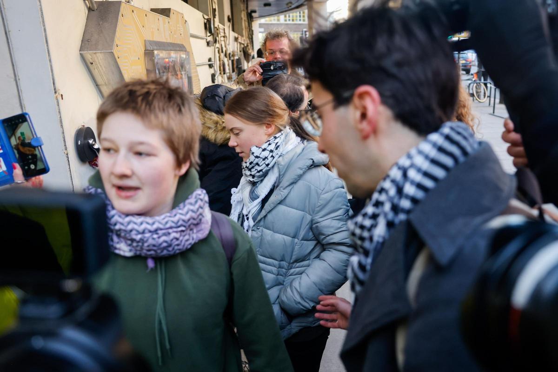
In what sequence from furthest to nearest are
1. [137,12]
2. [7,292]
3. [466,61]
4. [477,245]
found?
[466,61] → [137,12] → [7,292] → [477,245]

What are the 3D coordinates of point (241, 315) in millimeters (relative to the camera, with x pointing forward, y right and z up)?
(1562, -136, -472)

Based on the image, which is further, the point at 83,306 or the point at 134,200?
the point at 134,200

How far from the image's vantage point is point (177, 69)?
411 centimetres

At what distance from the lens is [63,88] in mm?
2396

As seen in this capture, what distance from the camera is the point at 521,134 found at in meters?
0.96

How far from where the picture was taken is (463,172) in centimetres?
86

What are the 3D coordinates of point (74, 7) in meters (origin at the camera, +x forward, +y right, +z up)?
(2.51, -1.20, 1.04)

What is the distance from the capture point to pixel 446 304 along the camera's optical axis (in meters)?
0.76

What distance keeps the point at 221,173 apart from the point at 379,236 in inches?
90.0

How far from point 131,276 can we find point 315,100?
799mm

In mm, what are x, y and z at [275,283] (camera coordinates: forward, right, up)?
(2152, -20, -490)

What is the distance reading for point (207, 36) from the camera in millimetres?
8922

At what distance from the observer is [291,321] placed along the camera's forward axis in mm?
2148

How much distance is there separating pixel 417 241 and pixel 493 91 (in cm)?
1484

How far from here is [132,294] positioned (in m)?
1.35

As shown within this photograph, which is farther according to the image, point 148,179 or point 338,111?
point 148,179

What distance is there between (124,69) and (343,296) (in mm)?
2647

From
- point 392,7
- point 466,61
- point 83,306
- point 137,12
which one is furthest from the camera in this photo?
point 466,61

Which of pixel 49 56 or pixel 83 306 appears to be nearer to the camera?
pixel 83 306

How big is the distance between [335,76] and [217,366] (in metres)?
1.04

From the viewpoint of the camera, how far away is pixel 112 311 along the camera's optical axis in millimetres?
479

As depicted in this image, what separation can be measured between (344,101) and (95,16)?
2.29 m
